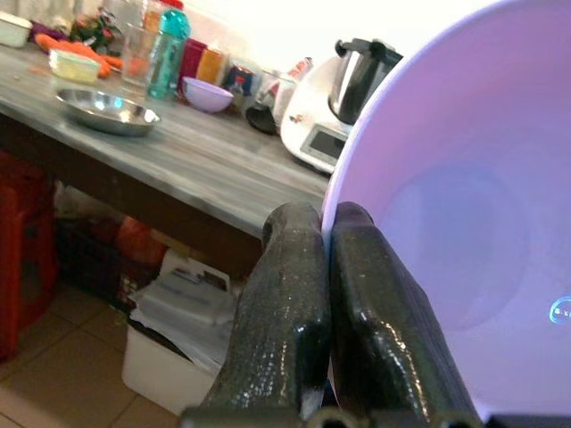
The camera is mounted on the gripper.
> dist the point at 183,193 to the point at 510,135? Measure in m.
It's about 0.378 m.
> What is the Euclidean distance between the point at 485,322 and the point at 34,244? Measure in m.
Around 1.037 m, point to point.
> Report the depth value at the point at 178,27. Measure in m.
About 0.832 m.
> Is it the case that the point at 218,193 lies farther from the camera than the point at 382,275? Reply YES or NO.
YES
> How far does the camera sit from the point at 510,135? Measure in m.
It's roughly 0.123 m from the lens.
